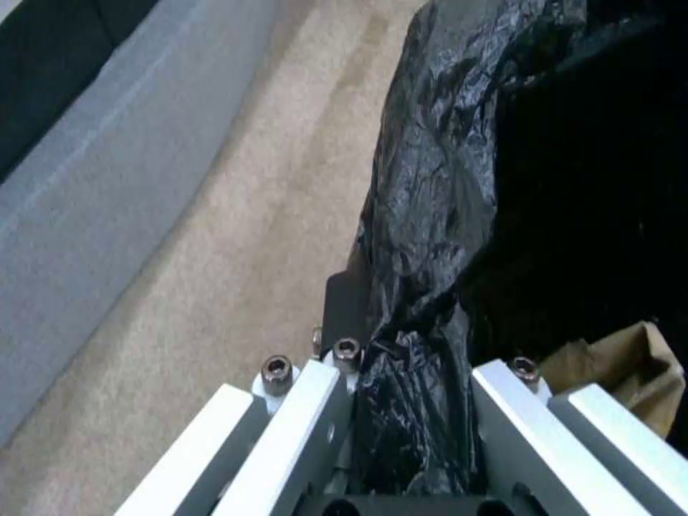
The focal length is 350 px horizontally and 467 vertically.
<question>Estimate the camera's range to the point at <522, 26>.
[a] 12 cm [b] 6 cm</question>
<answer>a</answer>
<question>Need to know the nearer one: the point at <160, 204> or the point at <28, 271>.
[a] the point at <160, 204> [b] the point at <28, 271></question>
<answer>b</answer>
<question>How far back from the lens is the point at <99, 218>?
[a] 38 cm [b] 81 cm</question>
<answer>a</answer>
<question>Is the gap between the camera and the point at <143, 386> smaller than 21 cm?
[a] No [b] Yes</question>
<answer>a</answer>
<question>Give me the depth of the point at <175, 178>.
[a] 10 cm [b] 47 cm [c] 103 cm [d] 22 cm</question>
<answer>b</answer>
